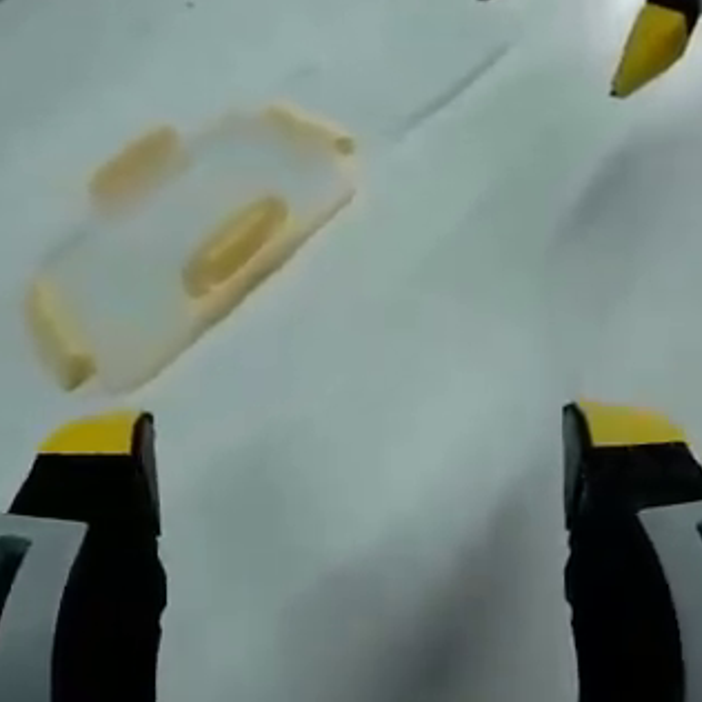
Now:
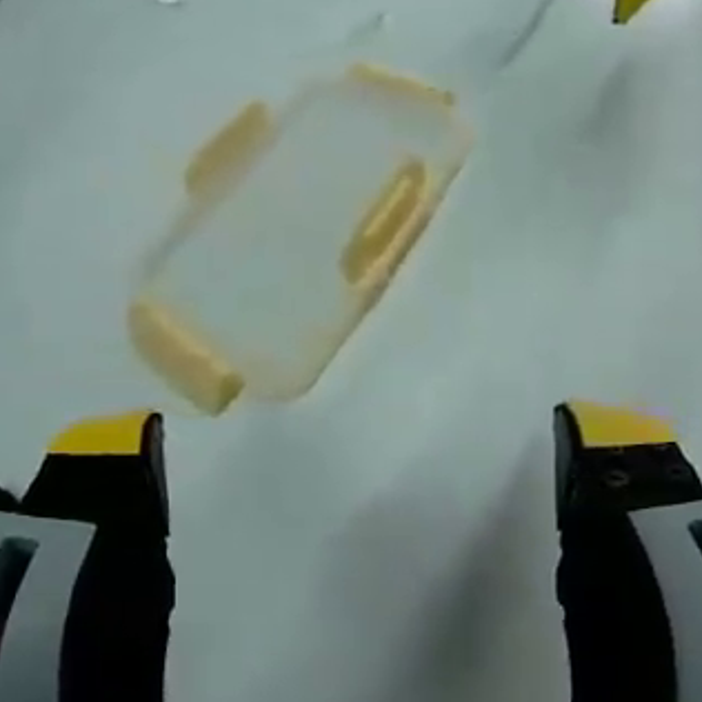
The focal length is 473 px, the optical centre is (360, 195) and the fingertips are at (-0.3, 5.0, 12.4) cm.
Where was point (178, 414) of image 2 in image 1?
[44, 387]
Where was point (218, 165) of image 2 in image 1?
[126, 178]
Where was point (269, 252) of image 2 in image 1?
[147, 262]
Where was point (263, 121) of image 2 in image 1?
[173, 144]
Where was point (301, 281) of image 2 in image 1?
[163, 291]
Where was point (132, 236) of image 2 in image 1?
[47, 231]
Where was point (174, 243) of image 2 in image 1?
[76, 242]
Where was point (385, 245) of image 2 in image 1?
[233, 269]
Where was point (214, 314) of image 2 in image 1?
[89, 308]
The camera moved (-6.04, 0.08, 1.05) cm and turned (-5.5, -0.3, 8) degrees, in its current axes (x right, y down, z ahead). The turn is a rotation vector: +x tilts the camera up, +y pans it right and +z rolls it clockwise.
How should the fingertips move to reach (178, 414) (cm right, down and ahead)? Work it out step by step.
Same point in image 1: (44, 387)
Lens distortion: too large to triangulate
Depth ≈ 17.0 cm
Right of the camera ≈ -7.5 cm
Down from the camera ≈ 9.0 cm
Offset = (right, down, depth) - fingertips = (-7.5, 9.0, 17.0) - (-0.3, 5.0, 12.4) = (-7.2, 4.0, 4.6) cm
Is that point where the fingertips would close? no
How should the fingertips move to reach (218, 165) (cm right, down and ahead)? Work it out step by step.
Same point in image 1: (126, 178)
Lens distortion: too large to triangulate
Depth ≈ 22.6 cm
Right of the camera ≈ -7.0 cm
Down from the camera ≈ -1.5 cm
Offset = (right, down, depth) - fingertips = (-7.0, -1.5, 22.6) - (-0.3, 5.0, 12.4) = (-6.7, -6.5, 10.2) cm
Is that point where the fingertips would close? no
